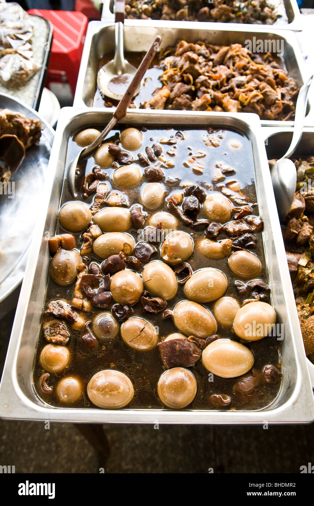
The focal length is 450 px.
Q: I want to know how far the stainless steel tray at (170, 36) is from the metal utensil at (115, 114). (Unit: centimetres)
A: 31.8 centimetres
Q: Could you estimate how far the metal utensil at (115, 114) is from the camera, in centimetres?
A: 62.5 centimetres
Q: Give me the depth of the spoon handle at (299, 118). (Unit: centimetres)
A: 69.0 centimetres
